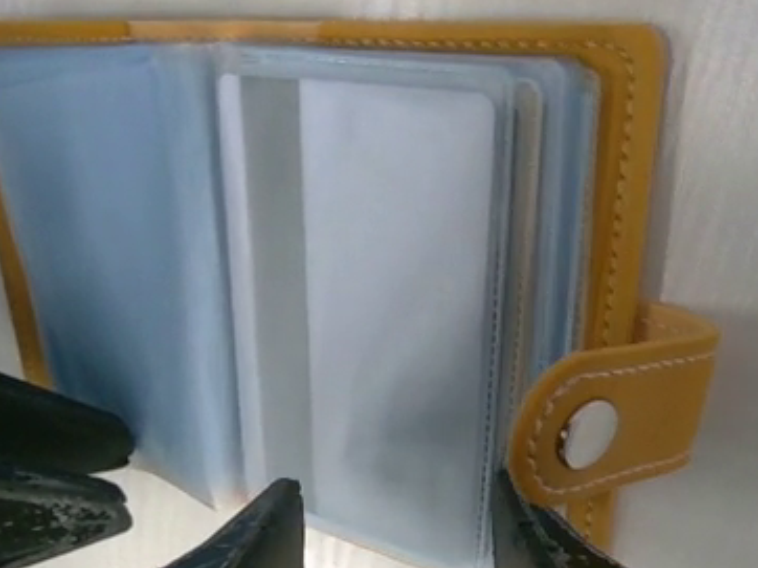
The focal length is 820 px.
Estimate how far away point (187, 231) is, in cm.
16.1
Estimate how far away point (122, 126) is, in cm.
16.2
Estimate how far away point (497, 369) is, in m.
0.141
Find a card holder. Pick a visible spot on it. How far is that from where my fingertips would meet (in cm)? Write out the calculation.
Where the fingertips would meet: at (400, 495), depth ~ 14.9 cm
Card holder: at (333, 252), depth ~ 14.7 cm
Forward = object depth - fingertip depth = 14.7 - 14.9 = -0.2 cm
Right of the fingertips ~ -1.2 cm
Down from the fingertips ~ -4.4 cm
Straight-line distance = sqrt(forward**2 + right**2 + down**2) = sqrt((-0.2)**2 + (-1.2)**2 + (-4.4)**2) = 4.6 cm
